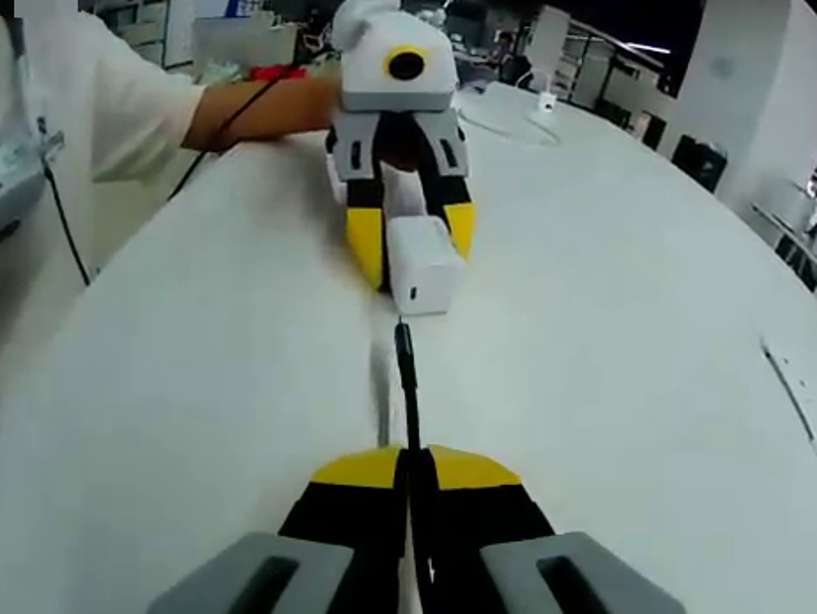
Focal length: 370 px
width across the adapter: 38 mm
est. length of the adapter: 55 mm
